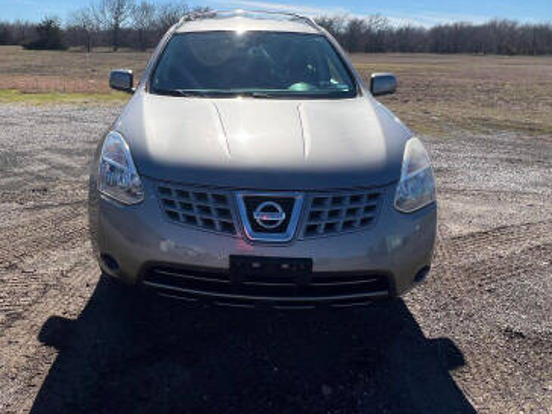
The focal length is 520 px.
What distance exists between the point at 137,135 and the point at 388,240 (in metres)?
1.40

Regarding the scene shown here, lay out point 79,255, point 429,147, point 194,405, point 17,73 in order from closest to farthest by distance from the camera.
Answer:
point 194,405 → point 79,255 → point 429,147 → point 17,73

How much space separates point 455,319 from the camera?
3.42 metres

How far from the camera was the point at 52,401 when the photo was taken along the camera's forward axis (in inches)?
91.5

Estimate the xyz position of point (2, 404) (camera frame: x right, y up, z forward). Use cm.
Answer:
(-123, -89, 226)

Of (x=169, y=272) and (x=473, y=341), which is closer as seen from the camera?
(x=169, y=272)

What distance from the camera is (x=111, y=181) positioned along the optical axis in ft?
8.61

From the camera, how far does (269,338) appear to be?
9.86 feet

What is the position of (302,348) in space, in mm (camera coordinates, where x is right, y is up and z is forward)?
(129, -757, 2963)

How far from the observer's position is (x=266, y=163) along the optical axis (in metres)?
2.54

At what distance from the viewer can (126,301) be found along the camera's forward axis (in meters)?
3.21

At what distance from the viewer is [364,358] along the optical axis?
116 inches

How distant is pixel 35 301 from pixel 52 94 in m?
12.8

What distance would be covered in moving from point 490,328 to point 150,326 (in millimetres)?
1988

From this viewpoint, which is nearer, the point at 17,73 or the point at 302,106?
the point at 302,106

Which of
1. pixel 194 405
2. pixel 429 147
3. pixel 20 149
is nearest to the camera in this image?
pixel 194 405

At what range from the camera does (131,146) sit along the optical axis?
2678 millimetres

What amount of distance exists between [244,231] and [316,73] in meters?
2.10

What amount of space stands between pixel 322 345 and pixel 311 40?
8.57 ft

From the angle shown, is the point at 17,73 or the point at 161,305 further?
the point at 17,73

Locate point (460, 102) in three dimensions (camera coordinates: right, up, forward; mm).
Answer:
(5209, 3060, 15827)

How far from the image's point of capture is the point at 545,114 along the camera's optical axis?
44.0ft

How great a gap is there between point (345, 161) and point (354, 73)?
1.73 metres
